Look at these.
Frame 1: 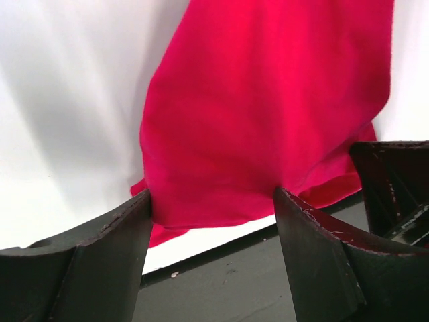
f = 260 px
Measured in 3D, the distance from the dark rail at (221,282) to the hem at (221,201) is 92 mm.
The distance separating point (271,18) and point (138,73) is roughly 76 mm.
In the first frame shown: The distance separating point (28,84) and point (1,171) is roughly 50 mm.
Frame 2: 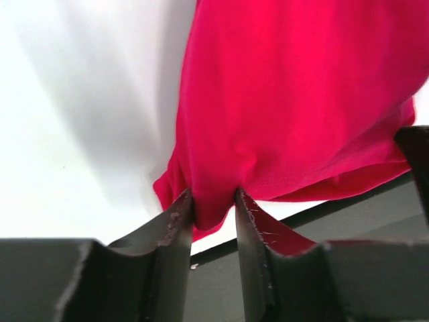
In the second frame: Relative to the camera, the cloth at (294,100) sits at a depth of 144 mm.
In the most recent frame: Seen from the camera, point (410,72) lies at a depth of 151 mm.
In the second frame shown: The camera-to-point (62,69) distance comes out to 126 mm.
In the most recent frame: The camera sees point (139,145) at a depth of 148 mm.
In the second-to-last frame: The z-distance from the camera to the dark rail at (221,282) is 206 mm.
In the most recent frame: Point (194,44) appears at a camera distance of 123 mm.
